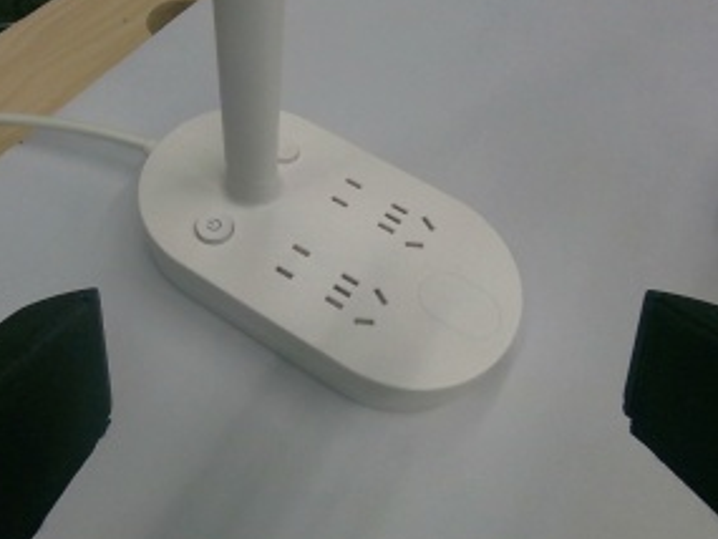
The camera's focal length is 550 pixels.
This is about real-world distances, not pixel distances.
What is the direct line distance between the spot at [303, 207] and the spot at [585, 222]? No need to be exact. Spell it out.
One hundred fifty-eight millimetres.
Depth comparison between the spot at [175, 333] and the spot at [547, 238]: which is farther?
The spot at [547, 238].
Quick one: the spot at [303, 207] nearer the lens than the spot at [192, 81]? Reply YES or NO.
YES.
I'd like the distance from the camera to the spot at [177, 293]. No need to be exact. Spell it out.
Two hundred forty-five millimetres.
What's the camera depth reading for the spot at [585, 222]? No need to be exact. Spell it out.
Three hundred two millimetres.
